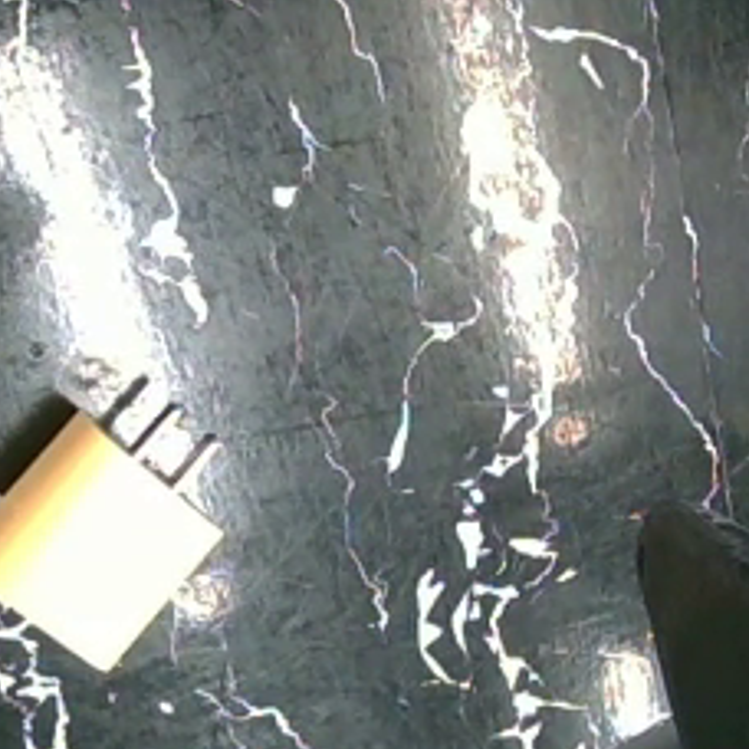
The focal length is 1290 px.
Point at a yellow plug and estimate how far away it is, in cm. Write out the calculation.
Position in the image: (96, 540)
Edges: (36, 461), (182, 584)
Apparent size = √((182 - 36)² + (584 - 461)²) = 191 px
Physical size ≈ 4.3 cm
Depth = focal length × physical size / apparent size = 1290 × 4.3 / 191 = 29.0 cm
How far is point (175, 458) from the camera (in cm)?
31.3
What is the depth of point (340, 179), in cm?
31.4
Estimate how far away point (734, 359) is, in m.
0.37
